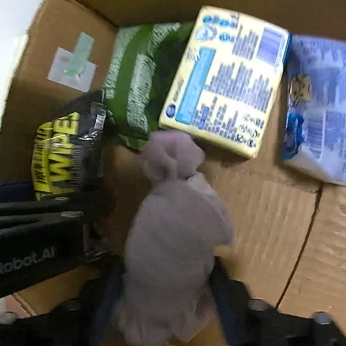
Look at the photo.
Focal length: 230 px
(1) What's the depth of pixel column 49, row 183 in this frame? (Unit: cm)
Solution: Close to 11.9 cm.
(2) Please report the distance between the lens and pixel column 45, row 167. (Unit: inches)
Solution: I'd estimate 4.7 in.
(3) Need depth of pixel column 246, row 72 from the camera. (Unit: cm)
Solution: Somewhere near 10.5 cm.
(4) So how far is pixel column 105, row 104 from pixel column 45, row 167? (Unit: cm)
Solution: approx 5.4 cm
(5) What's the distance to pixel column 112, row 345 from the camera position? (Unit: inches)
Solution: That's 4.5 in.
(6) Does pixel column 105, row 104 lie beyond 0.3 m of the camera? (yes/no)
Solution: No
